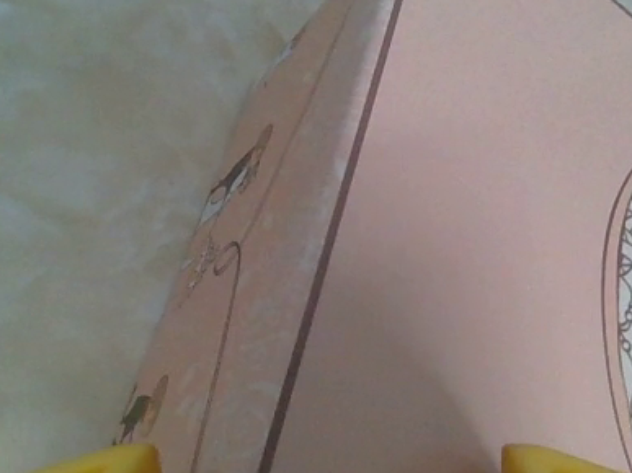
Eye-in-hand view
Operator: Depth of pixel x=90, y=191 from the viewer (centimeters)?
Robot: 16.0 cm
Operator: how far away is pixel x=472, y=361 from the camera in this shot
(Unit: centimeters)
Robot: 9.2 cm
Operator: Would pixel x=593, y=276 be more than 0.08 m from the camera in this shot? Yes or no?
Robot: yes
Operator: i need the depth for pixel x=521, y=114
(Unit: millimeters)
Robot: 116 mm
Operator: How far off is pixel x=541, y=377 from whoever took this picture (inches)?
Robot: 3.9 in
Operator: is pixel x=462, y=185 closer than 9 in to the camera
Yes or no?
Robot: yes
